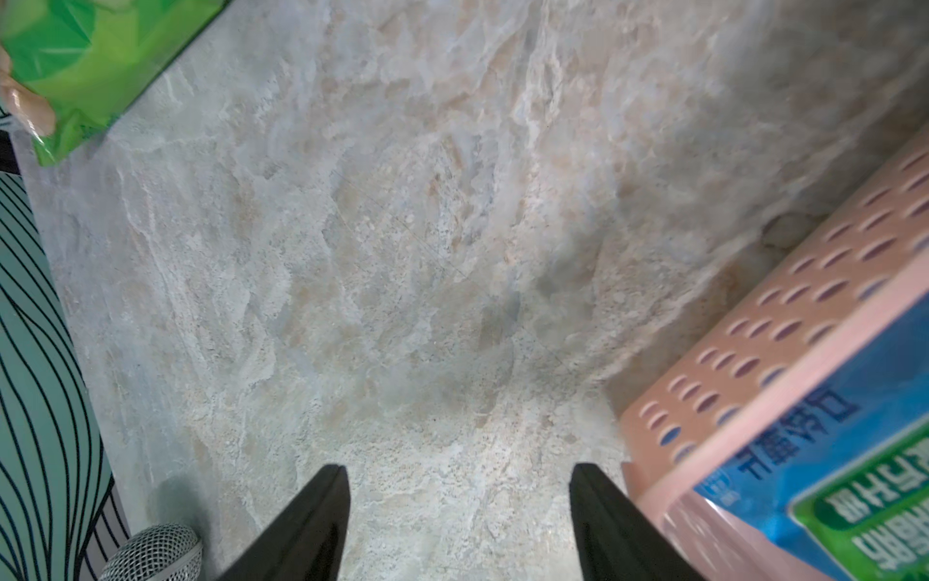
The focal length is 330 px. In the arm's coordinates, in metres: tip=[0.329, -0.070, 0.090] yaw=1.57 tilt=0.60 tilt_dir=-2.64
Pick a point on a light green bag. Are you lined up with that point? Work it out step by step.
Light green bag: at (88, 51)
Spot straight below the gripper: (506, 405)
Offset right in the image ≈ -0.252 m
Offset up in the image ≈ 0.200 m
Image right, in the arm's axes = (cos(yaw), sin(yaw)) = (cos(1.57), sin(1.57)) = (0.001, 1.000)
Image up, in the arm's axes = (-sin(yaw), cos(yaw)) = (-1.000, 0.001)
Move = offset right × image right + offset up × image up = -0.252 × (0.001, 1.000) + 0.200 × (-1.000, 0.001) = (-0.200, -0.252) m
Target = tip + move = (0.329, -0.070) + (-0.200, -0.252) = (0.129, -0.322) m
Distance to move = √((-0.200)² + (-0.252)²) = 0.322 m
Lined up (within 0.02 m)? 0.322 ≥ 0.02, so no
